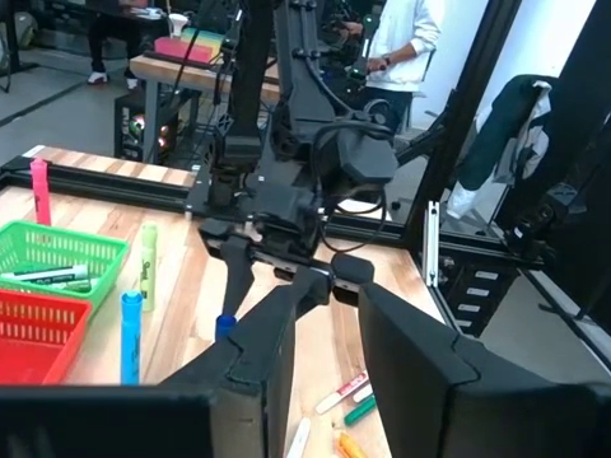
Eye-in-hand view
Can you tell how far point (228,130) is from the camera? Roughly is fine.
66 centimetres

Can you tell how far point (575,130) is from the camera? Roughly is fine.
240 centimetres

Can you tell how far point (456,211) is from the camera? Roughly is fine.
241 centimetres

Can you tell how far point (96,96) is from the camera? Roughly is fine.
380 centimetres

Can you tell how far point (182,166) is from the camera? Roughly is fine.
239 centimetres

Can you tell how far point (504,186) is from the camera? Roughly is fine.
269 centimetres

